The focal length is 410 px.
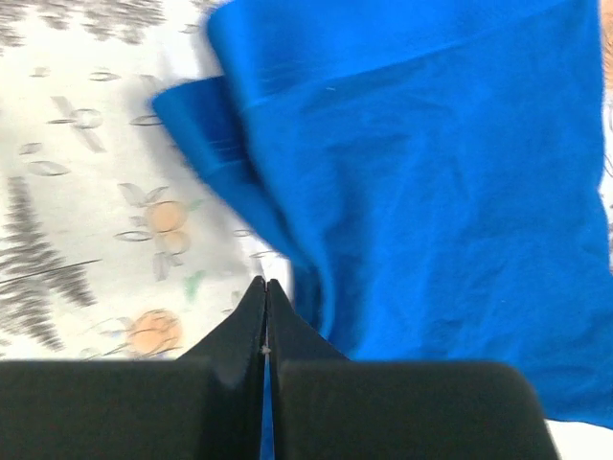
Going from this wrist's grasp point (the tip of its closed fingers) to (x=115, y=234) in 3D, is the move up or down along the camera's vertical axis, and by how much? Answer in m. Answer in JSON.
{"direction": "up", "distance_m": 0.019}

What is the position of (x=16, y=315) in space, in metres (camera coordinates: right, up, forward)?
(-0.099, -0.029, 0.132)

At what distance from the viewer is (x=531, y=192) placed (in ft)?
0.587

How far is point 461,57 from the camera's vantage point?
6.17 inches

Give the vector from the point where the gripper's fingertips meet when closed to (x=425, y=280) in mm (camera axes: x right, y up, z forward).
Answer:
(62, 0, 22)

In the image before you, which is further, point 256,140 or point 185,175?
point 185,175

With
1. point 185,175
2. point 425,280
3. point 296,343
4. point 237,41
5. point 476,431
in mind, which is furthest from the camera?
point 425,280

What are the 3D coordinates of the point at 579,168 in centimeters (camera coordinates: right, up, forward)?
(11.5, 2.6, 18.3)

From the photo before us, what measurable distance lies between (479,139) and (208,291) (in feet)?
0.399

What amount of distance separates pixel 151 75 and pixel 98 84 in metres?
0.018

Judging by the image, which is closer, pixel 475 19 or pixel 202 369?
pixel 202 369

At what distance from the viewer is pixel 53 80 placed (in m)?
0.127

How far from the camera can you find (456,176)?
168 mm

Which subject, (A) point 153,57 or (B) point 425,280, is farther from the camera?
(B) point 425,280

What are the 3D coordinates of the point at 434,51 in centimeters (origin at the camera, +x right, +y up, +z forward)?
(4.6, 6.4, 15.2)

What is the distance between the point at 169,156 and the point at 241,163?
0.031 m

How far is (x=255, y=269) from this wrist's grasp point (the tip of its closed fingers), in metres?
0.012

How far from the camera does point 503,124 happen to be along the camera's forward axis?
6.72 inches

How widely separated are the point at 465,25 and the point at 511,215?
7.7cm

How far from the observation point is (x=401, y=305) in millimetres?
164

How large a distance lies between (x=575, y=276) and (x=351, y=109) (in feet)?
0.418

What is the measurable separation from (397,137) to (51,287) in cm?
13.4

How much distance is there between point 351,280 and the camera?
0.474ft

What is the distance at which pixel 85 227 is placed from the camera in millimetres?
136

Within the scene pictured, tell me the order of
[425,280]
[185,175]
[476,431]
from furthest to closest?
1. [425,280]
2. [185,175]
3. [476,431]

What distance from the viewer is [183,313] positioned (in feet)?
0.494

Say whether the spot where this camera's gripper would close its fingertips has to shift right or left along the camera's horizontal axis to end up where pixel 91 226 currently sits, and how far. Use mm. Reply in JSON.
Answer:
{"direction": "left", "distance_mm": 60}
